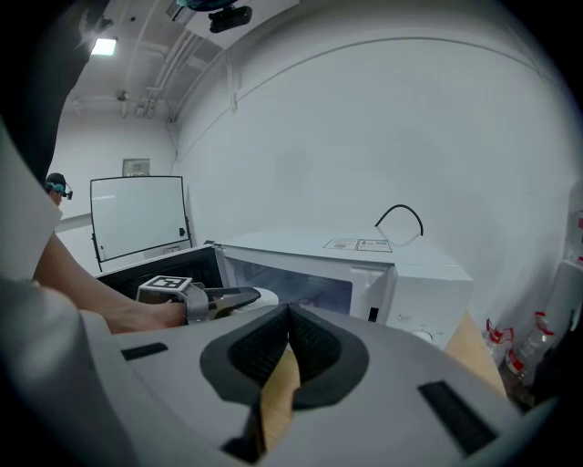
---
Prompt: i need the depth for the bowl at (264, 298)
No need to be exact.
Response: Somewhere near 23 centimeters.

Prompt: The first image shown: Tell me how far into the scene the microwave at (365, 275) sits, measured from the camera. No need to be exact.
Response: The camera is 14 centimeters from the microwave at (365, 275).

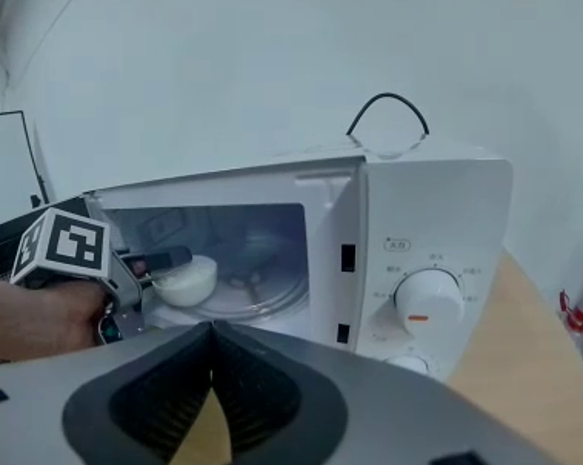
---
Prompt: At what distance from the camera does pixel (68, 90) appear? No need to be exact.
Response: The depth is 73 centimeters.

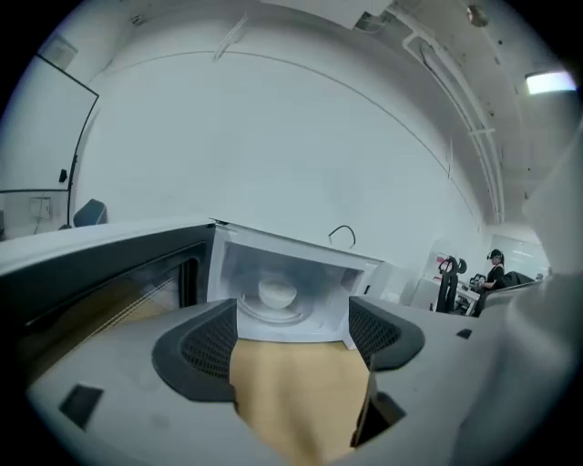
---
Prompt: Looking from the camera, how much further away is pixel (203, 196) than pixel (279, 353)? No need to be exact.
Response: 41 centimeters more distance.

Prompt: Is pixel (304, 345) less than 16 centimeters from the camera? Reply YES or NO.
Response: NO

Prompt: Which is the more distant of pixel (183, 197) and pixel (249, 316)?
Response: I think pixel (183, 197).

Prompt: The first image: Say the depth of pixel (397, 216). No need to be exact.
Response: I'd say 53 centimeters.

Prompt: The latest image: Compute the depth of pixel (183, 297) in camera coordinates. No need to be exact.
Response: 14 centimeters or so.

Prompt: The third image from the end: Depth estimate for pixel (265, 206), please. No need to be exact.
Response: Estimated at 90 centimeters.

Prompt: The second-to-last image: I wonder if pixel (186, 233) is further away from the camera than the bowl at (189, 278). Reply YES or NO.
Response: YES

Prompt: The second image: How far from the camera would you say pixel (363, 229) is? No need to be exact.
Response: 14 centimeters or so.

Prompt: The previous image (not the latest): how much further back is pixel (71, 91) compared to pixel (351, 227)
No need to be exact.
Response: 57 centimeters farther.

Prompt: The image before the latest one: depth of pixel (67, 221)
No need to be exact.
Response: Close to 15 centimeters.

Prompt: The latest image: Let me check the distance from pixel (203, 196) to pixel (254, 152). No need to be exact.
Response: roughly 35 centimeters

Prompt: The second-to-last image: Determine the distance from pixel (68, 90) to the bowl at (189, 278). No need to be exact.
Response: Somewhere around 142 centimeters.

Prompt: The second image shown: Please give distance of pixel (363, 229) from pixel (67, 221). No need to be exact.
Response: I'd say 24 centimeters.

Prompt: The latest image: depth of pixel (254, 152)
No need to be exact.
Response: Its depth is about 66 centimeters.

